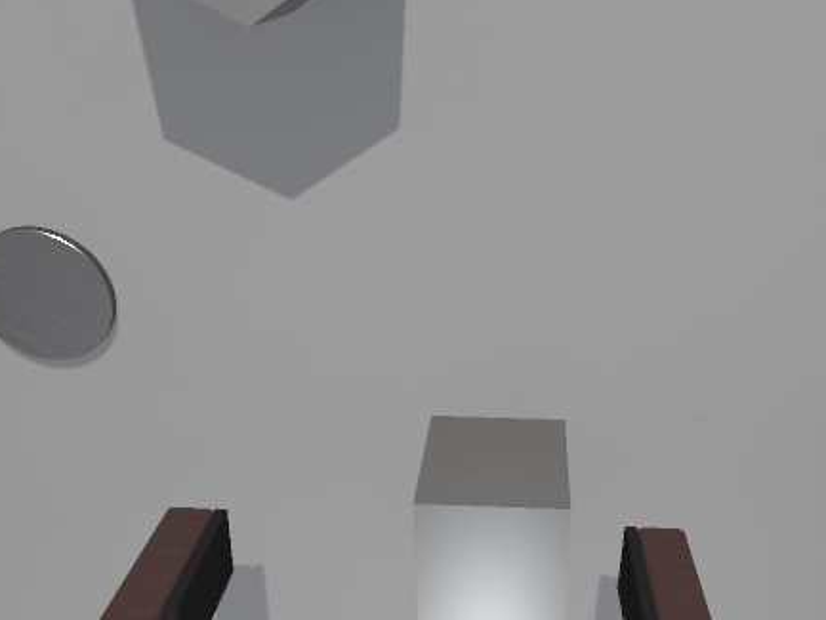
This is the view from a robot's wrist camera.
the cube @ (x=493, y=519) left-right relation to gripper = right
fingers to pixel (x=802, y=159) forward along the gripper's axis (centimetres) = 1.5
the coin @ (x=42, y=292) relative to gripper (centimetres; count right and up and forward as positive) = [-6.9, 4.1, 1.7]
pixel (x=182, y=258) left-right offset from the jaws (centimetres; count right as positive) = -4.3
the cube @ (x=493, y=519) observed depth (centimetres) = 12.8
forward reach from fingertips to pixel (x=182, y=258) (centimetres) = 1.8
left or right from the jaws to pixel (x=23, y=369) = left
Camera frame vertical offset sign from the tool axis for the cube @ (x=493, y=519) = up
